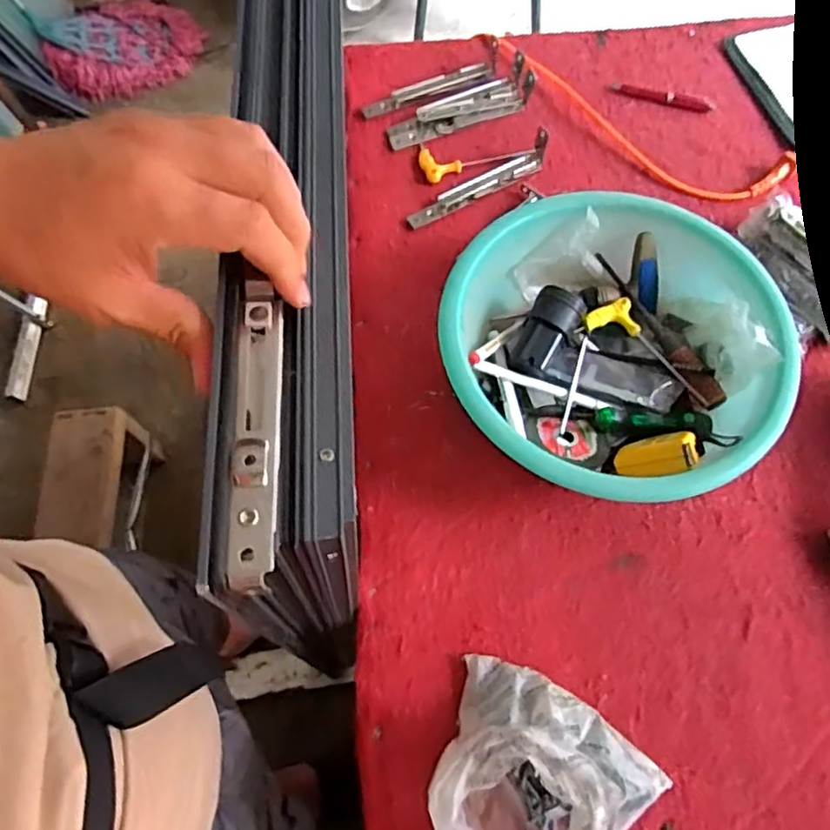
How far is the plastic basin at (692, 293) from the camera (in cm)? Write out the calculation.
Endpoints: (438, 347), (799, 347)
Physical size ≈ 35.7 cm
Size in the image = 799 − 438 = 361 px
Focal length ≈ 650 px
Depth = focal length × physical size ÷ size in the image = 650 × 35.7 ÷ 361 = 64.3 cm
